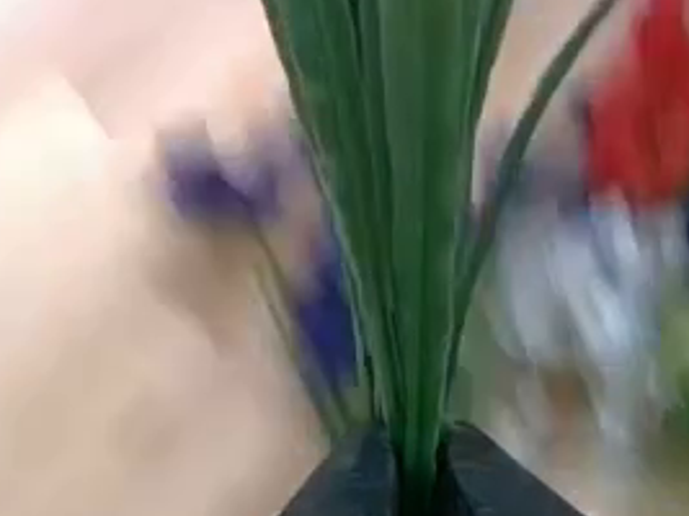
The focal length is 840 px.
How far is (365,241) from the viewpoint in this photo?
0.310ft

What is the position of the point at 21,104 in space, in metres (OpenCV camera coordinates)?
(-0.135, -0.064, 0.354)

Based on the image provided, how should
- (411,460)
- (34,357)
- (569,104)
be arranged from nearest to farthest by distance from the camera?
(411,460) < (34,357) < (569,104)

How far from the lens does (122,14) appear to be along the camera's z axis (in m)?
0.383

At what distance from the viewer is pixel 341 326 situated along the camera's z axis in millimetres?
328

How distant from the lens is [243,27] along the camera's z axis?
39.1cm

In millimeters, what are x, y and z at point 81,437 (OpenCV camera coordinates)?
(-94, 64, 294)

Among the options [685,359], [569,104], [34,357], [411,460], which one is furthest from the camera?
[569,104]

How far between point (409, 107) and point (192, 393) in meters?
0.235

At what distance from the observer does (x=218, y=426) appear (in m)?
0.304

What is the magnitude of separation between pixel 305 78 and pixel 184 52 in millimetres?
302

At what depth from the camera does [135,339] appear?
31.4 cm

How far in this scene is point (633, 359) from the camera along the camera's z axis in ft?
1.104

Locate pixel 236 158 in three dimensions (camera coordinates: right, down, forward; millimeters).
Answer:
(-46, -41, 358)

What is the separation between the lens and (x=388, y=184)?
93mm

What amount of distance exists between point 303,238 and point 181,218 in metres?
0.050

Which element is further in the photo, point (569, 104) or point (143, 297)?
point (569, 104)

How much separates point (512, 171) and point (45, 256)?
19.9cm

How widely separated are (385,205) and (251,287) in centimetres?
24.2

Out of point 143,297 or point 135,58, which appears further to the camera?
point 135,58

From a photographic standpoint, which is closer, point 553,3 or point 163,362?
point 163,362

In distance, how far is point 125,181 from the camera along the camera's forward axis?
34.4 cm

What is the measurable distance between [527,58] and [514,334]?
0.147 m
